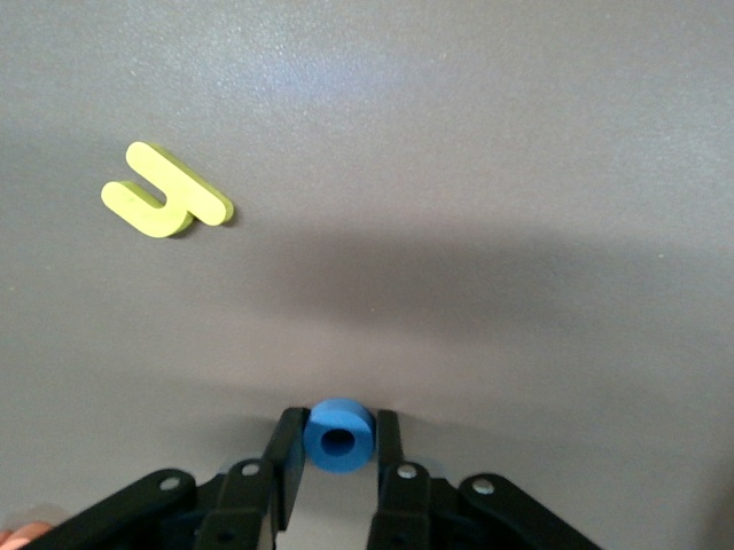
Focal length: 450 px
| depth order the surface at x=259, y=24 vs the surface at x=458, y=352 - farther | the surface at x=458, y=352 |
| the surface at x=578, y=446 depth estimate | 0.158 m |
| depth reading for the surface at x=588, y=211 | 0.139 m |
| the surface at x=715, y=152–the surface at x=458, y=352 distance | 0.100 m |
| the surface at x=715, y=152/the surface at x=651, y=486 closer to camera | the surface at x=715, y=152 |
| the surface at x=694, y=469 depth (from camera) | 0.159 m |
